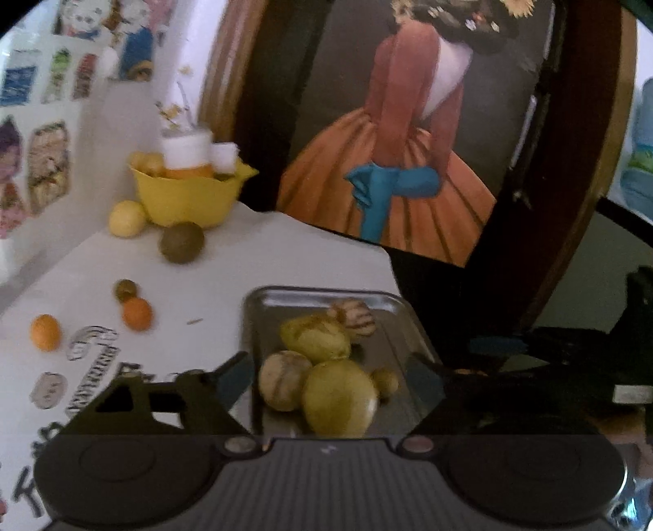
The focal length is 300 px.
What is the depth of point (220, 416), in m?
0.072
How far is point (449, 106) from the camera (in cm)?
63.9
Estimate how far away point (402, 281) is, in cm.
91.3
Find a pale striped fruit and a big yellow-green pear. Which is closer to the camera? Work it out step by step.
Pale striped fruit: pixel (283, 380), depth ≈ 22.1 cm
Big yellow-green pear: pixel (338, 398), depth ≈ 19.4 cm
Compare the depths: 19.4 < 22.1
Closer to the camera: big yellow-green pear
